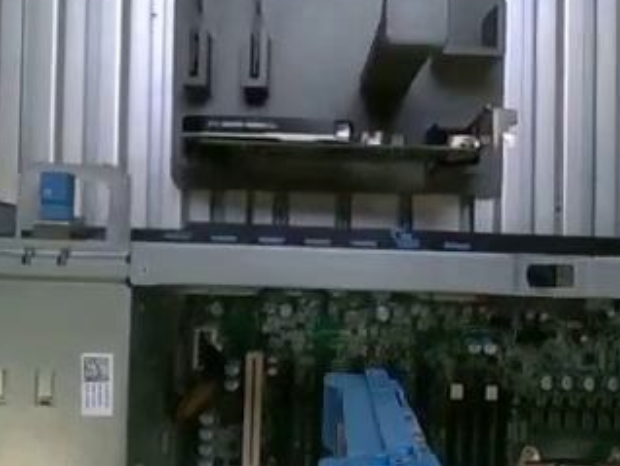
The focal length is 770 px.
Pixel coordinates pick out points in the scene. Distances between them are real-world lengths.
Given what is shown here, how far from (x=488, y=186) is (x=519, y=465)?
6.81 inches

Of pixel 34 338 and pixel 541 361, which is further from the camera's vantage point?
pixel 541 361

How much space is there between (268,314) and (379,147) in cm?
12.8

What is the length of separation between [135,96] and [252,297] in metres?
0.144

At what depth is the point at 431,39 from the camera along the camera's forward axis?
0.342 meters

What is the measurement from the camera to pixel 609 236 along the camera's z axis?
18.57 inches

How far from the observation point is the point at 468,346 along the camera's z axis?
459 mm

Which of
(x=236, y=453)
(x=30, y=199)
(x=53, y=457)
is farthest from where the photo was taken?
(x=236, y=453)

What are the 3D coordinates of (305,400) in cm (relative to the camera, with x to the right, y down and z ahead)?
(-0.3, 10.2, 46.2)

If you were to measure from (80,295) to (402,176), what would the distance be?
0.229 m

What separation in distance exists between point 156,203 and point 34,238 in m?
0.163

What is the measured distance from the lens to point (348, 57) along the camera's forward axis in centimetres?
47.6

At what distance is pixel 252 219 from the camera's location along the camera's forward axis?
477 mm

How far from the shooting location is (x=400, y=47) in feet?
1.141

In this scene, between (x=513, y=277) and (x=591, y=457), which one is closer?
(x=513, y=277)

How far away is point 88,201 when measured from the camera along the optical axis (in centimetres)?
34.7

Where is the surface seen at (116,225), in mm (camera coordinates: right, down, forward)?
(-84, -3, 338)

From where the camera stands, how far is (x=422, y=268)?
1.033ft

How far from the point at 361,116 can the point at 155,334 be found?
0.640 ft

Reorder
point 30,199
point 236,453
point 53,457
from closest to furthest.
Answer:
point 53,457, point 30,199, point 236,453

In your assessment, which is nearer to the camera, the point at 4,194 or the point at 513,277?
the point at 513,277

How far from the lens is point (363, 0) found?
0.479 m

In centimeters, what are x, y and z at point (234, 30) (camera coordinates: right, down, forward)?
(-4.6, -12.4, 47.5)
